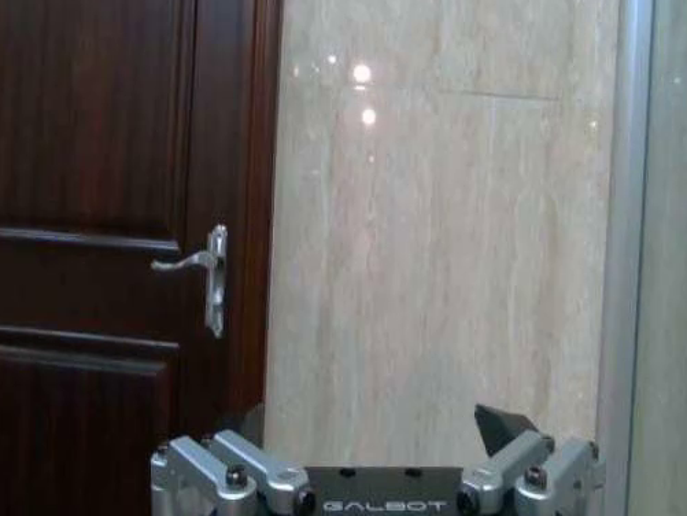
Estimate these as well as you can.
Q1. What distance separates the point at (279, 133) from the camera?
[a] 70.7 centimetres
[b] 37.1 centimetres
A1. [a] 70.7 centimetres

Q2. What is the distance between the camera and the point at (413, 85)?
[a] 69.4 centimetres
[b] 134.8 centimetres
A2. [a] 69.4 centimetres

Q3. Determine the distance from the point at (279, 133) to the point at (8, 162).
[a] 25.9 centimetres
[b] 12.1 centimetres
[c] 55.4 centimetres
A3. [c] 55.4 centimetres

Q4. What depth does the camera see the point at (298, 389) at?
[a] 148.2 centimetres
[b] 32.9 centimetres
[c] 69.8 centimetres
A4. [c] 69.8 centimetres

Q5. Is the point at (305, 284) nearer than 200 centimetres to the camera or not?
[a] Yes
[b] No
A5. [a] Yes

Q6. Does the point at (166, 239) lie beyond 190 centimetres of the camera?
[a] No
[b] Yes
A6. [a] No

